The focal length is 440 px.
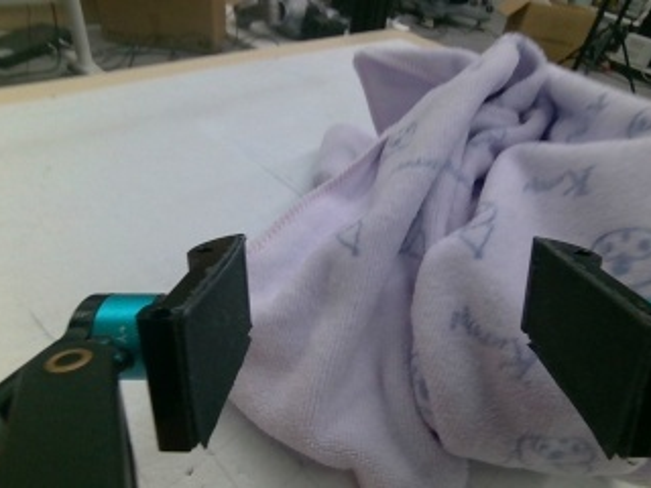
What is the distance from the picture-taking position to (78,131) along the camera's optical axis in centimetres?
29.0

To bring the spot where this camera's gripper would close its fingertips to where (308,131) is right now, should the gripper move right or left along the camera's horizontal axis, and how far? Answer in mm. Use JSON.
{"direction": "left", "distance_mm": 27}

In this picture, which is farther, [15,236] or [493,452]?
[15,236]

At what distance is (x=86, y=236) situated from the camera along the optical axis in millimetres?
219

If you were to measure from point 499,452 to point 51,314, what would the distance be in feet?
0.57

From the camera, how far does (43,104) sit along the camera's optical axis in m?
0.31

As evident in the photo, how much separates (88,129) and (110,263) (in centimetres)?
13.2

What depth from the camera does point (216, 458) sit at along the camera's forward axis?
148 mm

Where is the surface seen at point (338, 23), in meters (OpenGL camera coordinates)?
(0.069, 1.106, -2.204)

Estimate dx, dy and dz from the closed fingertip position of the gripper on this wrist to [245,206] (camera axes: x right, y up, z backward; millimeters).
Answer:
(-60, 29, -139)

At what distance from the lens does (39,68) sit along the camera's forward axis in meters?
1.79

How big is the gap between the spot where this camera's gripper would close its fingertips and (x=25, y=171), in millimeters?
234

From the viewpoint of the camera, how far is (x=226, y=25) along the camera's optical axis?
2.33 meters

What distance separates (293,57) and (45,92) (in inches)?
8.61

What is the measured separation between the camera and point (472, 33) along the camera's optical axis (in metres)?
3.02

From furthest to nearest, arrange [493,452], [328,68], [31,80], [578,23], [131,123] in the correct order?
[578,23] → [31,80] → [328,68] → [131,123] → [493,452]

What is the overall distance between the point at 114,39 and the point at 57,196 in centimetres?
224.5

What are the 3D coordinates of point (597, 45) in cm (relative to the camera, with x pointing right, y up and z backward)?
(156.7, 114.4, -246.1)

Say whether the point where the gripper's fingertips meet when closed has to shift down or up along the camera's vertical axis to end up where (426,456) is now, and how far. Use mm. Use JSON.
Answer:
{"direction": "down", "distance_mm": 56}

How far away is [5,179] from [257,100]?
0.597 feet

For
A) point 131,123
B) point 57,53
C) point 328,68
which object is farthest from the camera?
point 57,53

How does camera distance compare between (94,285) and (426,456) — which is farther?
(94,285)

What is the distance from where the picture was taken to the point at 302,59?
441 mm

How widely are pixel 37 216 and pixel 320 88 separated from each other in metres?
0.25

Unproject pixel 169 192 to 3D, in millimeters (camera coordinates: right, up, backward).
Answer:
(-88, 29, -253)

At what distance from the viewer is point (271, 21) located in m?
2.29

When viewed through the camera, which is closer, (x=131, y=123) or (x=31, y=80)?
(x=131, y=123)
